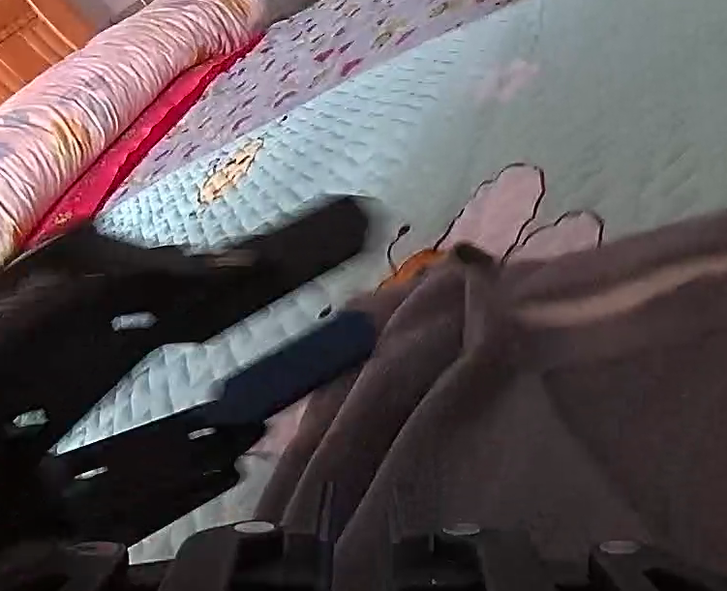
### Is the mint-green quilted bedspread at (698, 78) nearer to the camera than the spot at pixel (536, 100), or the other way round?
the mint-green quilted bedspread at (698, 78)

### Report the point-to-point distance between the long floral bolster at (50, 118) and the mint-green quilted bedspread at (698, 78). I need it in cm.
approximately 105.1 cm

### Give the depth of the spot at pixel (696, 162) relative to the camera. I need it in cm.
approximately 29.4 cm

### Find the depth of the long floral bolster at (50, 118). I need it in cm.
approximately 111.5 cm

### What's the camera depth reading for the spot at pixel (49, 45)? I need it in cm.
approximately 160.9 cm

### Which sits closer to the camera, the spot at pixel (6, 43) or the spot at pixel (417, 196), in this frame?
the spot at pixel (417, 196)

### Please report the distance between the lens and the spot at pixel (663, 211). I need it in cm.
approximately 28.4 cm

